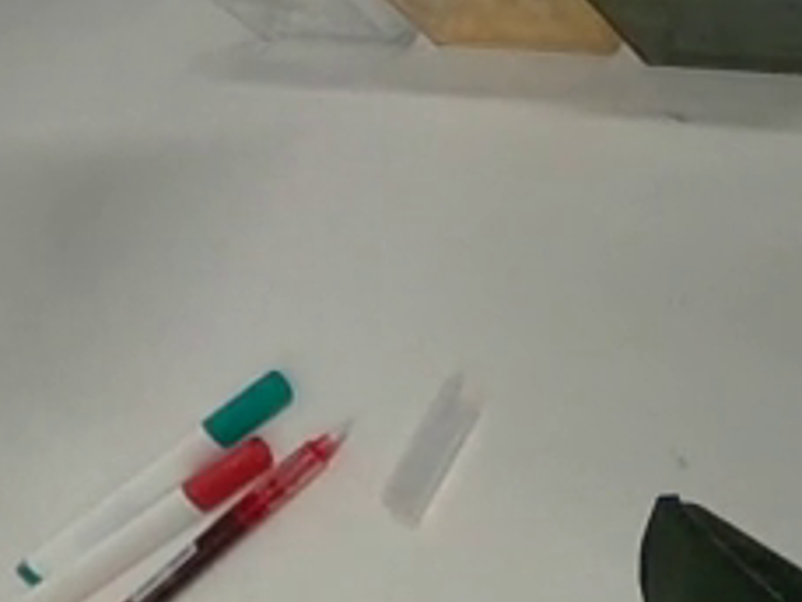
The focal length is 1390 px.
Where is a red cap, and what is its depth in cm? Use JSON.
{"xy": [236, 470], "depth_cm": 45.2}
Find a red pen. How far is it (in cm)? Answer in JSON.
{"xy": [313, 456], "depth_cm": 43.6}
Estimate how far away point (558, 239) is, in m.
0.416
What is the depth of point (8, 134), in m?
0.601
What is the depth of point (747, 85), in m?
0.396
